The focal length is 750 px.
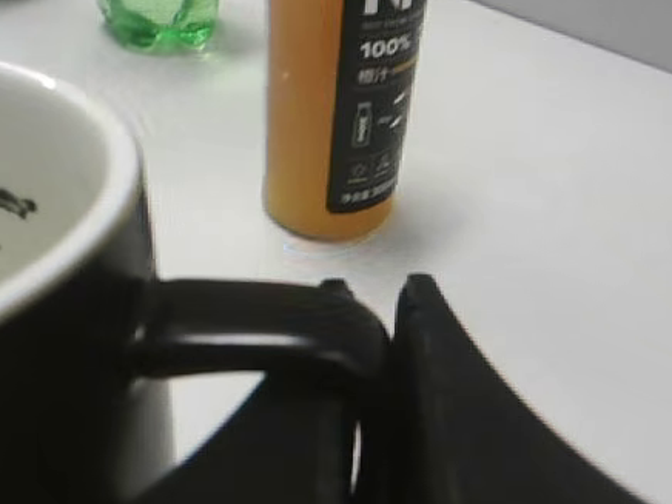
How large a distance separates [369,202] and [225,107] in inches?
4.07

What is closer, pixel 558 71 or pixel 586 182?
pixel 586 182

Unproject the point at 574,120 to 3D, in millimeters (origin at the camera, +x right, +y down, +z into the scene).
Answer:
(114, -63, 354)

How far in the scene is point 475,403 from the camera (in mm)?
84

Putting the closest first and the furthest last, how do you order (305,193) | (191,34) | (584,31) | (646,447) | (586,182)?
(646,447) → (305,193) → (586,182) → (191,34) → (584,31)

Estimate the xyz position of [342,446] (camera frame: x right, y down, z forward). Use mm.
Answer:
(1, 19, 78)

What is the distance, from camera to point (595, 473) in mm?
71

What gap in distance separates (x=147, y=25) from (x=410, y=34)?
176 mm

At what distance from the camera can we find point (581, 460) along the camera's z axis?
7.4cm

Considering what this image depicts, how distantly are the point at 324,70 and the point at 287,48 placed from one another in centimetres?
1.3

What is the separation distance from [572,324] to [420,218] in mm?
71

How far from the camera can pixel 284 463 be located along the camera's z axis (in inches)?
2.92

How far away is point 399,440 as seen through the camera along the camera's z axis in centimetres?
9.5

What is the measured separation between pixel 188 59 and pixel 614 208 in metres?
0.210

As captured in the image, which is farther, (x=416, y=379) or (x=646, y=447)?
(x=646, y=447)

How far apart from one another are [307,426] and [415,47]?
0.589 ft

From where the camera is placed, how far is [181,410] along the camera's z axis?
0.742 feet

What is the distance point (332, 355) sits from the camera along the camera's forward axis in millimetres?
85

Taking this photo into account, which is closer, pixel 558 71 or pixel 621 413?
pixel 621 413

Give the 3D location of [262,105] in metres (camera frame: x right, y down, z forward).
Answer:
(-0.033, -0.067, 0.343)

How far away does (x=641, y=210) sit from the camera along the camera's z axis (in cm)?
30.5

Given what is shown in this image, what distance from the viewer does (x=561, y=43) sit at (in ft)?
1.359

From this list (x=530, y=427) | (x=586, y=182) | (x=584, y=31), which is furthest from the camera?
(x=584, y=31)
